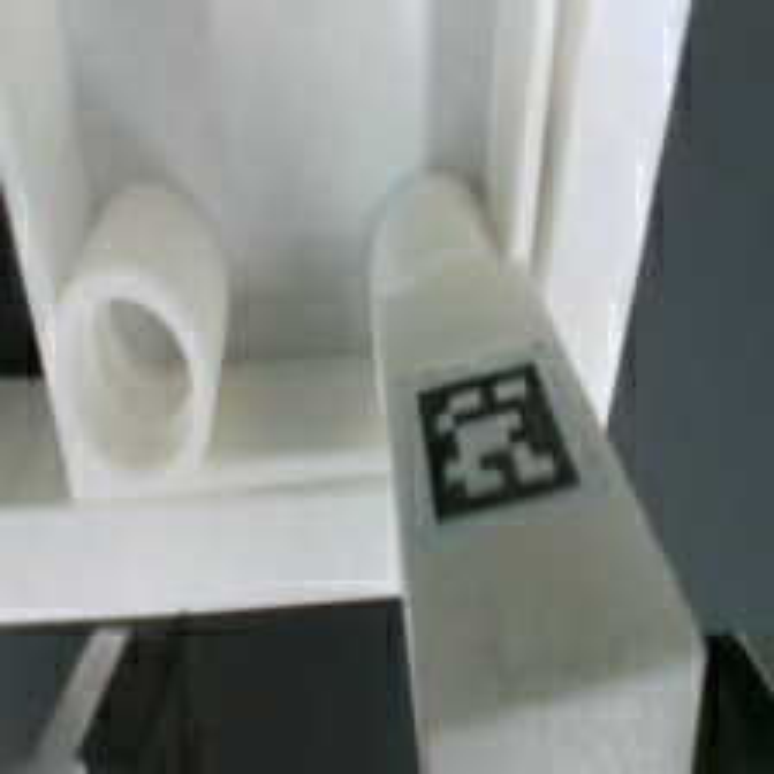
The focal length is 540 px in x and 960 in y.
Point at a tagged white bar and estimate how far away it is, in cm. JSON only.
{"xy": [502, 450], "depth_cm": 8.1}
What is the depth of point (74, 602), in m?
0.129
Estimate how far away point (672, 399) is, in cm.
16.9
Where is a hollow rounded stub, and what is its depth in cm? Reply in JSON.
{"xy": [139, 347], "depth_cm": 13.5}
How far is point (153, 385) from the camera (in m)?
0.133
